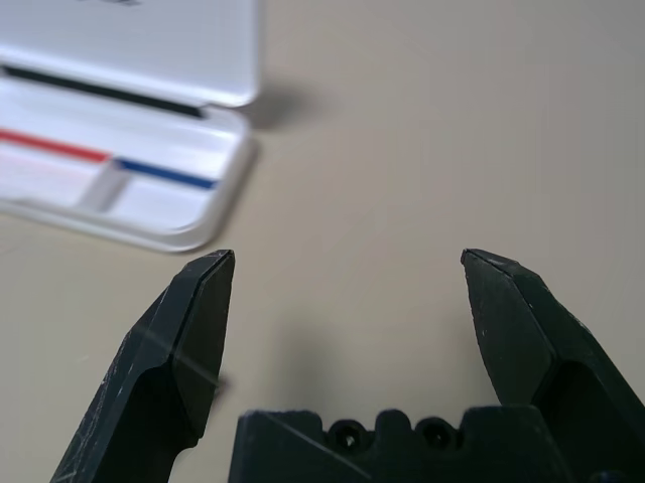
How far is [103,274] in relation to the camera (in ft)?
0.622

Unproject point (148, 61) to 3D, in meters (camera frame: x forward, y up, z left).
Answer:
(0.229, 0.104, 0.097)

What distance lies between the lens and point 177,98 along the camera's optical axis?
0.774 ft

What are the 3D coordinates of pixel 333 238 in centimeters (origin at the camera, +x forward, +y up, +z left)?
(20.3, 0.1, -0.9)

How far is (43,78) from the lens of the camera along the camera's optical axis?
0.813 ft

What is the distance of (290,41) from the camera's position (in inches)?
11.46

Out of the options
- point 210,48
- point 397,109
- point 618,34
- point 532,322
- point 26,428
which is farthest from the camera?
point 618,34

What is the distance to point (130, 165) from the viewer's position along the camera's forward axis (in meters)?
0.221

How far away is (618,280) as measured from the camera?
0.194m

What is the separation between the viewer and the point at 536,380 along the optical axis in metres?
0.081

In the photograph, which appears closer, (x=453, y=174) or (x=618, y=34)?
(x=453, y=174)

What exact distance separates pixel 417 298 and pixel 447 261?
0.027 meters

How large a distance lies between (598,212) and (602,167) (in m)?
0.037

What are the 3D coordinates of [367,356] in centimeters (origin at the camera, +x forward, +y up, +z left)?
(17.1, -5.0, -2.2)

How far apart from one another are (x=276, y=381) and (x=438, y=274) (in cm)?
9.1

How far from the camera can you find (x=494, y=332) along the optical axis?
0.332 ft

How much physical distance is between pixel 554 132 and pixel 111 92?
27.8cm

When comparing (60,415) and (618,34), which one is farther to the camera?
(618,34)

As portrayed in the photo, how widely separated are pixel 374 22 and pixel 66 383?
1.019ft

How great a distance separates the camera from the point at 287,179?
8.74 inches

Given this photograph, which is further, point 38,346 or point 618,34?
point 618,34

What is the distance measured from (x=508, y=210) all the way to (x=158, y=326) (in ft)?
0.634

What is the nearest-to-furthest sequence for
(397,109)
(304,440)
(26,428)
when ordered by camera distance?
1. (304,440)
2. (26,428)
3. (397,109)
